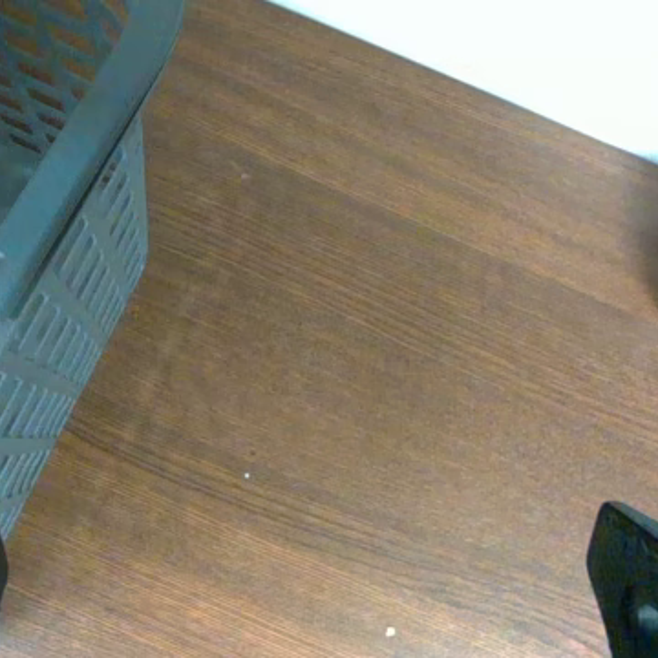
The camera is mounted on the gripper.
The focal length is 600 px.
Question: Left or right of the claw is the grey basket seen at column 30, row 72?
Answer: My answer: left.

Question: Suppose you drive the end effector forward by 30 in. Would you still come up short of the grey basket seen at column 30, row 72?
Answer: nope

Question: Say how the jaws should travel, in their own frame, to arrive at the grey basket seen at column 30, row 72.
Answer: Shift 6.8 in to the left, 2.2 in up and 13.2 in forward.

